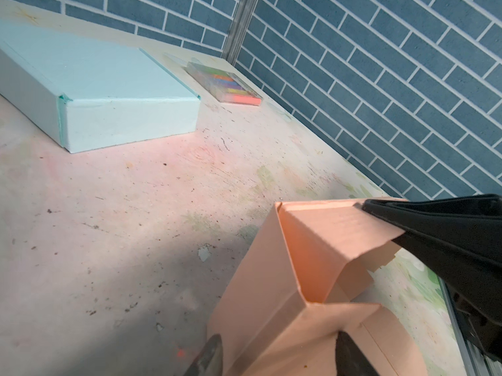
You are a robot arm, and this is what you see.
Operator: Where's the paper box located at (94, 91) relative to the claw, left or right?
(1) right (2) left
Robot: (2) left
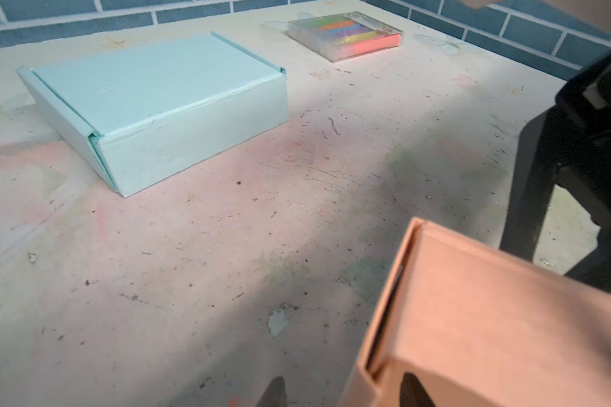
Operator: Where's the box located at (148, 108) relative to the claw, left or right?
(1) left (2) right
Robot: (1) left
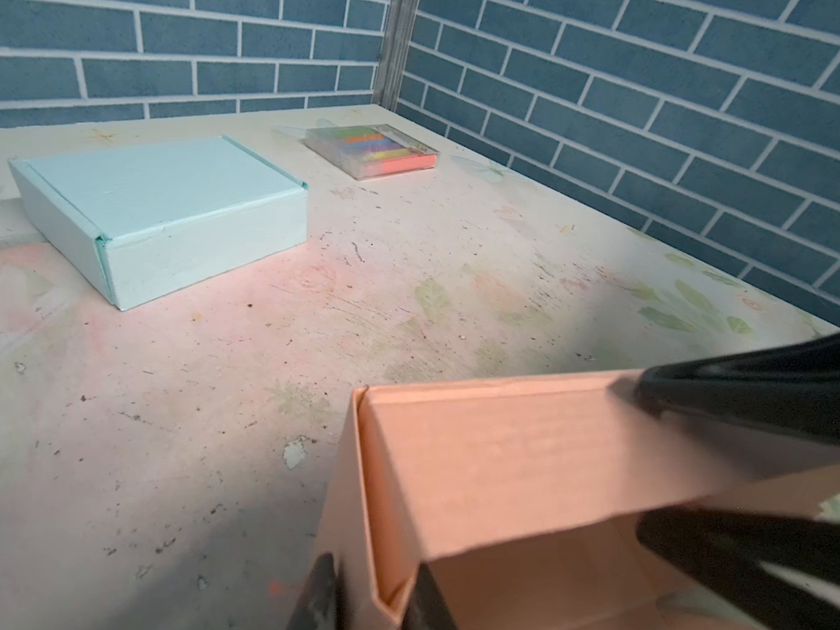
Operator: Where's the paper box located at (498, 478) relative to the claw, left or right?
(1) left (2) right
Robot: (2) right
